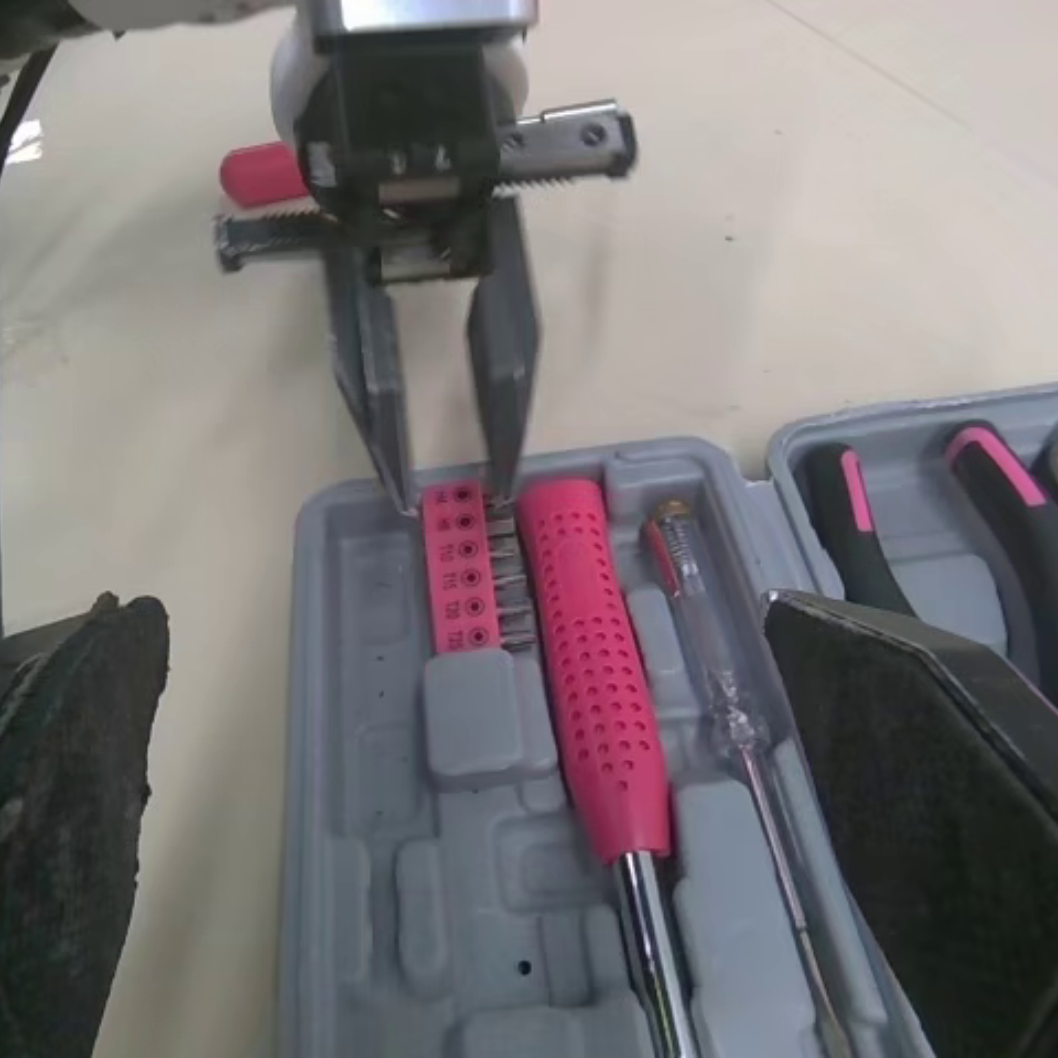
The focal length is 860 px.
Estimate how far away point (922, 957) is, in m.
0.071
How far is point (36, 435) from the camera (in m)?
0.321
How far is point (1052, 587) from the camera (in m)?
0.205
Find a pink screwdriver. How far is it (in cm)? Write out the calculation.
Pixel: (607, 721)
Endpoints: (568, 779), (665, 760)
Size in the image = √((665 - 568)² + (779 - 760)²) = 99 px
True size ≈ 2.2 cm
Distance from the camera = focal length × true size / size in the image = 860 × 2.2 / 99 = 19.1 cm
